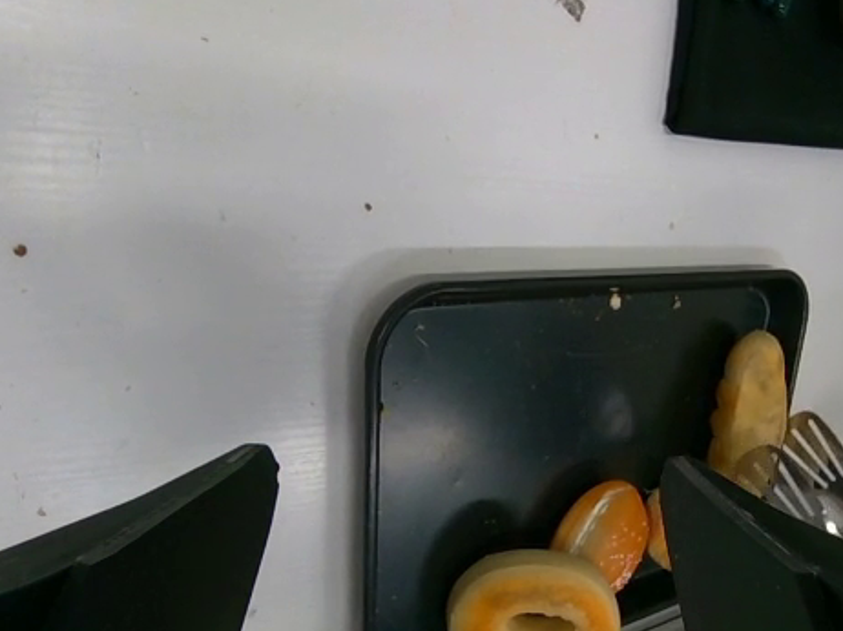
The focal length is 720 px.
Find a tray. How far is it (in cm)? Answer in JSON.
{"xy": [519, 393], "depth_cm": 40.3}
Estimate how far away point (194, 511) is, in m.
0.10
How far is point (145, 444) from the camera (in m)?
0.29
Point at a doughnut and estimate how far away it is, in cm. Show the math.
Position in the image: (535, 624)
Opposite edges: (447, 621), (619, 621)
Apparent size = 619 - 447 = 172 px
Real size: about 9.5 cm
Distance = focal length * real size / apparent size = 720 * 9.5 / 172 = 39.8 cm
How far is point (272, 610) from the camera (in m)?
0.35
